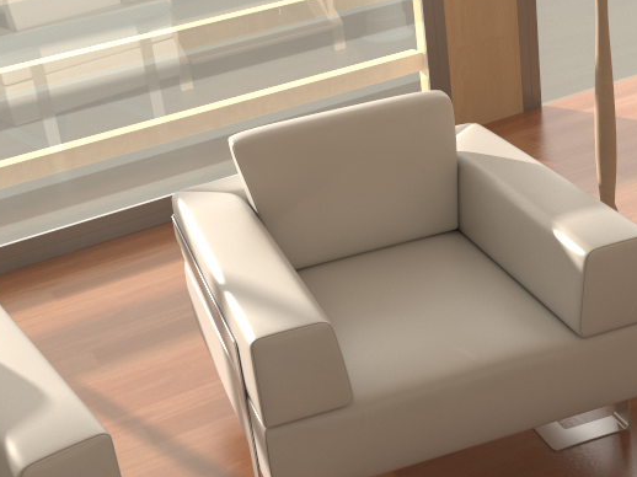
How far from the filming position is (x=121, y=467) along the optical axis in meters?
2.75

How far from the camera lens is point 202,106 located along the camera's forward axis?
407 cm

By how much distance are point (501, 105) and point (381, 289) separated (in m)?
2.33

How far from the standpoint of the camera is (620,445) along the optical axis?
2572 mm

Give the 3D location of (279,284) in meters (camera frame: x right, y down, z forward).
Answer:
(-0.08, 0.10, 2.27)

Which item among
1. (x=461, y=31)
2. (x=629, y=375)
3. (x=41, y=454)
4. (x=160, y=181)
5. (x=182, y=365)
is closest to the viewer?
(x=41, y=454)

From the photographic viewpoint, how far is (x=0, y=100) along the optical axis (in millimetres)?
3723

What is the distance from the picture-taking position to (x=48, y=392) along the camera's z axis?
1991 mm

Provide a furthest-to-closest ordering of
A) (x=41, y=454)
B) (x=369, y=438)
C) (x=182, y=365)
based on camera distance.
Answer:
(x=182, y=365)
(x=369, y=438)
(x=41, y=454)

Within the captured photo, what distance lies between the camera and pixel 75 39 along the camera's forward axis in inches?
149

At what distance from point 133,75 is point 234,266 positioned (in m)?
1.73

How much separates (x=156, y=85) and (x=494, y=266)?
5.86ft

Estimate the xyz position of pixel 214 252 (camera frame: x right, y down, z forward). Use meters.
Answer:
(-0.23, 0.03, 2.46)

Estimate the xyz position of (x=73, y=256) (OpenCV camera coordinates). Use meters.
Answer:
(-0.90, 0.06, 3.98)

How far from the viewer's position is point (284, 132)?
2.68 meters

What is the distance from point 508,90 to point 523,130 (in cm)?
24

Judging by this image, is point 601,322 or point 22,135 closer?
point 601,322

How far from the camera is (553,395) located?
2.33 metres

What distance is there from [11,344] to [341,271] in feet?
2.79

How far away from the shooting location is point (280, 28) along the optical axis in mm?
4112

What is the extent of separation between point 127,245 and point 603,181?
189 centimetres

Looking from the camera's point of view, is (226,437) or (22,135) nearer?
(226,437)

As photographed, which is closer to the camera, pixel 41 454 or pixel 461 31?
pixel 41 454
